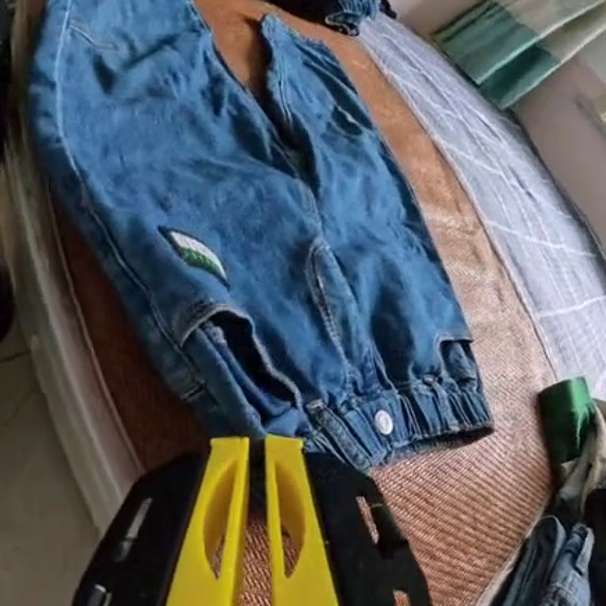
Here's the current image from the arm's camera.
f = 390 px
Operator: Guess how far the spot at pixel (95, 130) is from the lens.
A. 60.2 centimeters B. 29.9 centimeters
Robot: B.
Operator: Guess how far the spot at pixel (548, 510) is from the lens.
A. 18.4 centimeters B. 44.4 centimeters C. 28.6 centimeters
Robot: B.
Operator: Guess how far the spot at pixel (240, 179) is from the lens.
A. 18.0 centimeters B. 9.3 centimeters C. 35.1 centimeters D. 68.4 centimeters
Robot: C.
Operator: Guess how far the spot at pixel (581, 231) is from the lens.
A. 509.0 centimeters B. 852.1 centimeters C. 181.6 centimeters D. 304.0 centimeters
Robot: C.
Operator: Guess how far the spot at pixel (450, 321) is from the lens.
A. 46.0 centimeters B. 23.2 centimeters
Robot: A.
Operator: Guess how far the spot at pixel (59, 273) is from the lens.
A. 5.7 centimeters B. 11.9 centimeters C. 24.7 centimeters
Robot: C.
